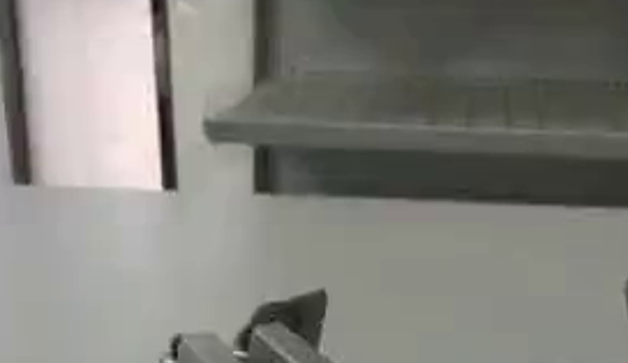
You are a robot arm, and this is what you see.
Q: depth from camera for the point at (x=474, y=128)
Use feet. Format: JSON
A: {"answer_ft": 3.7}
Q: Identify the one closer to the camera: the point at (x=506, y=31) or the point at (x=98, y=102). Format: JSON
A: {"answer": "point at (x=506, y=31)"}
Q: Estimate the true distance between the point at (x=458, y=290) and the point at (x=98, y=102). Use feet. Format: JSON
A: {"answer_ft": 5.3}
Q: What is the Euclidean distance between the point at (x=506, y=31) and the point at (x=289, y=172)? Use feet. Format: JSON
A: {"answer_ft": 1.7}
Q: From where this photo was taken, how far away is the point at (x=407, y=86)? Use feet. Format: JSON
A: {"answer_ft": 4.7}
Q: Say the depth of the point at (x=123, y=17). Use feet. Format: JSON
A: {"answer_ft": 6.2}
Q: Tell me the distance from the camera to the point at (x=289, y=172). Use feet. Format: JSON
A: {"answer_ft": 5.2}
